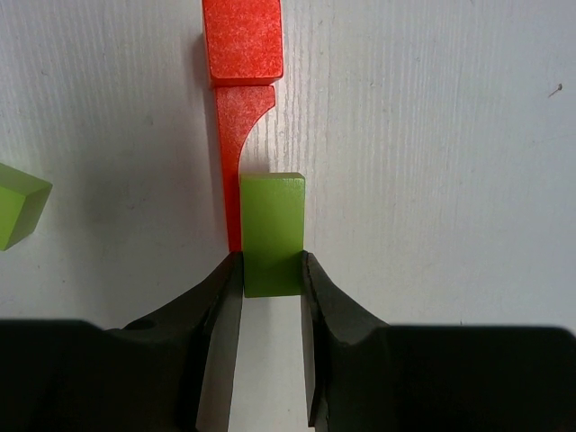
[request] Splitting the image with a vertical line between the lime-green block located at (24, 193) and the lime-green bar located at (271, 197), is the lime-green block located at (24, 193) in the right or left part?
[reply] Left.
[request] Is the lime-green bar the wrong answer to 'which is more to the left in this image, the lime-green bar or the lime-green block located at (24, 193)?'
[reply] Yes.
